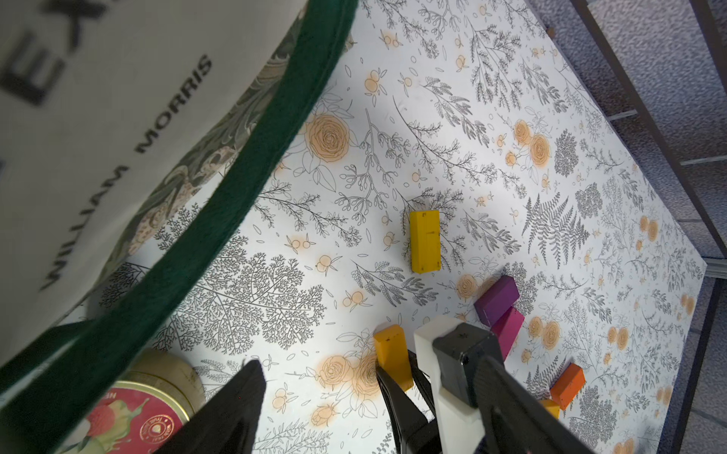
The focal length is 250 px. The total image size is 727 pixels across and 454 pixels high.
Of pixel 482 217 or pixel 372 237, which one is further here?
pixel 482 217

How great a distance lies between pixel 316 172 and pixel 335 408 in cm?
20.9

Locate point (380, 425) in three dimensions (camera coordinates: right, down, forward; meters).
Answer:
(0.013, 0.194, 0.266)

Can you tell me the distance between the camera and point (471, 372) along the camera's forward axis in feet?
0.475

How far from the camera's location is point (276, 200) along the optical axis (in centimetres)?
21.4

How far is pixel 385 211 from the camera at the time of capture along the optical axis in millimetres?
256

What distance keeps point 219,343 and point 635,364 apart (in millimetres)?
714

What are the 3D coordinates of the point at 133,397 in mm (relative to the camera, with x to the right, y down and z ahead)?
(-138, 95, 150)

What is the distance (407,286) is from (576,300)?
0.316m

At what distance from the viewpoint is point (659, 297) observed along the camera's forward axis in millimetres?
518

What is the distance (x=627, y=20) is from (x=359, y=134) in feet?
1.263

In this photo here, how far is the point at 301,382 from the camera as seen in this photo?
230 millimetres

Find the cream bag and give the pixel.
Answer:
(97,117)

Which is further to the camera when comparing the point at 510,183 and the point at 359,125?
the point at 510,183

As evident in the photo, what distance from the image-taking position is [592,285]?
0.414 meters

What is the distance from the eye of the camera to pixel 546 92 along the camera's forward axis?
34.6 centimetres

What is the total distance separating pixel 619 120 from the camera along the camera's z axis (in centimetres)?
44.0
